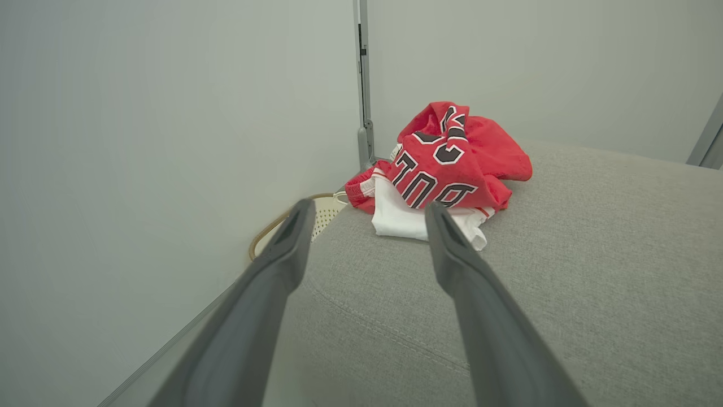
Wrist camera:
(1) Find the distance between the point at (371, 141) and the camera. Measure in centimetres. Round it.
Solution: 111 centimetres
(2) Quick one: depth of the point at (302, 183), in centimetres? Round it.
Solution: 76 centimetres
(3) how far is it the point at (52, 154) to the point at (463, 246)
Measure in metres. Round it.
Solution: 0.48 metres
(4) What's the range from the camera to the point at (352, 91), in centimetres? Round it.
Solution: 89 centimetres
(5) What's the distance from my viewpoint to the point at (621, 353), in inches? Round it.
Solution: 8 inches
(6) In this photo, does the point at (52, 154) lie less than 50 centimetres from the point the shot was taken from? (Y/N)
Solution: Y
